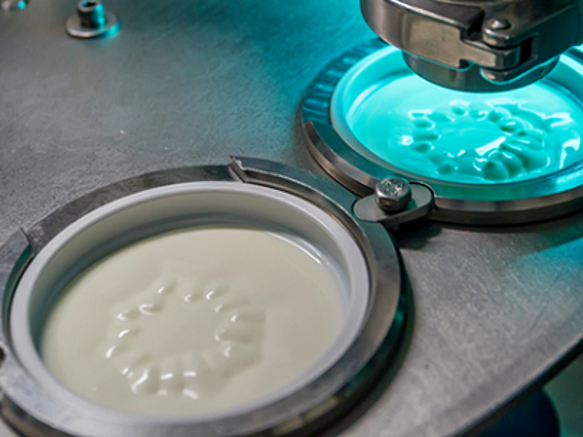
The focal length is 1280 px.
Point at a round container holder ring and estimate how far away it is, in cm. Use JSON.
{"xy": [487, 196], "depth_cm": 43.6}
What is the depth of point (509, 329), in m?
0.40
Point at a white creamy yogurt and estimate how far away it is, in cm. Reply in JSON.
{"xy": [193, 322], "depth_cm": 41.8}
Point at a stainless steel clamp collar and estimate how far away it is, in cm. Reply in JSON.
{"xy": [483, 23], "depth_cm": 40.5}
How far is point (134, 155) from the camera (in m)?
0.47
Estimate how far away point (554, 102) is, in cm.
50.8
